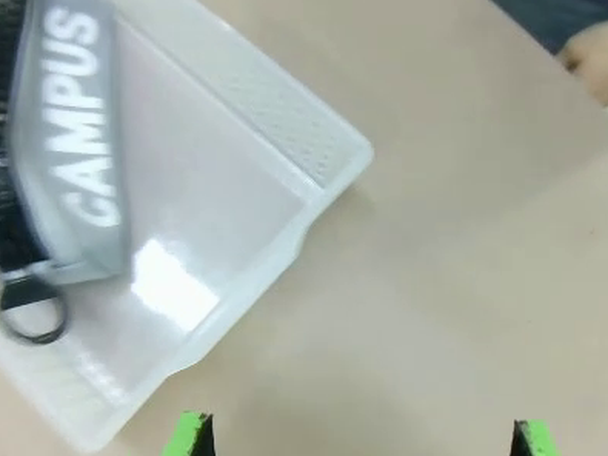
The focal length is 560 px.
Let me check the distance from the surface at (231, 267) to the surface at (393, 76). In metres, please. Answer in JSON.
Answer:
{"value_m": 0.174}
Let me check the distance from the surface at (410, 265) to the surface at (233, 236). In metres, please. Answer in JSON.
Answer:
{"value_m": 0.113}
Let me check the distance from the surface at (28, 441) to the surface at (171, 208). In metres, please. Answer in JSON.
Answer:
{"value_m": 0.175}
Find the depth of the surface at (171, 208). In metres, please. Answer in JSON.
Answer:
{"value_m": 0.342}
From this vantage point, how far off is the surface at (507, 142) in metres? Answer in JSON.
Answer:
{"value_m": 0.378}
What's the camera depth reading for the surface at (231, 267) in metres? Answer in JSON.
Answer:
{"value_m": 0.338}
